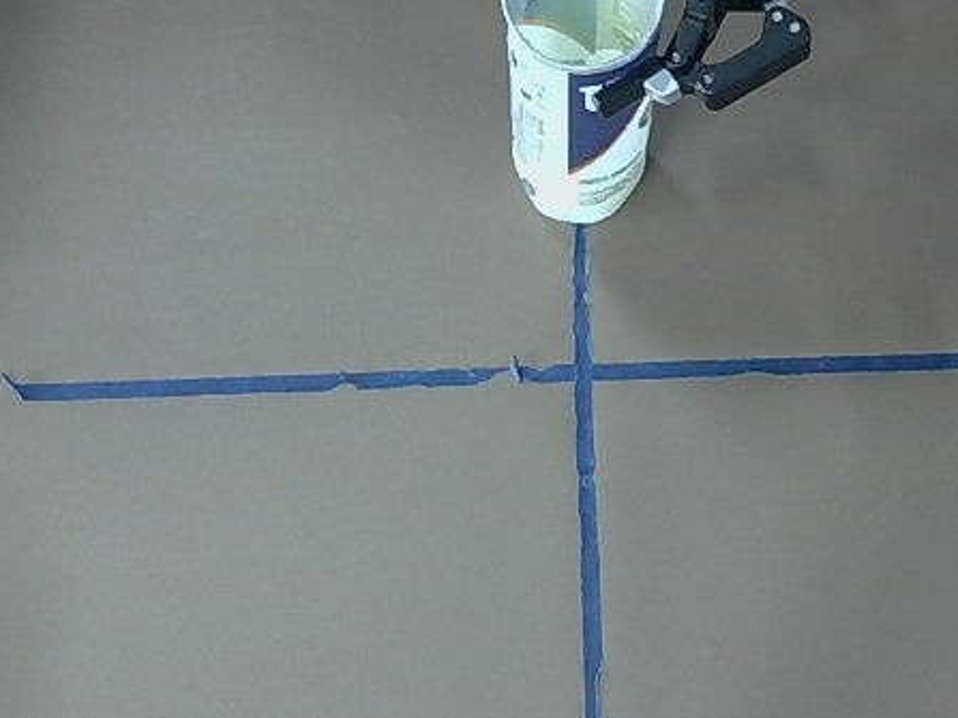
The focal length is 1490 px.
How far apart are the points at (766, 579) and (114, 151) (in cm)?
45.2
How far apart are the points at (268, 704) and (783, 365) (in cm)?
32.4
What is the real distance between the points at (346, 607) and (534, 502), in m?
0.111
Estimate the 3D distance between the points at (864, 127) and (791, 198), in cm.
6.9
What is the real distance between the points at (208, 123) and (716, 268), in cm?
31.5
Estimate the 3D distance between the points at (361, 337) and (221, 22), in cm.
22.8
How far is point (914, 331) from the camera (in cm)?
85.1
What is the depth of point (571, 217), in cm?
86.6
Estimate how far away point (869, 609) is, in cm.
78.8
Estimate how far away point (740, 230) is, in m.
0.879
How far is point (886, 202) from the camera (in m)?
0.885
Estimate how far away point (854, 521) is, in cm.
80.9
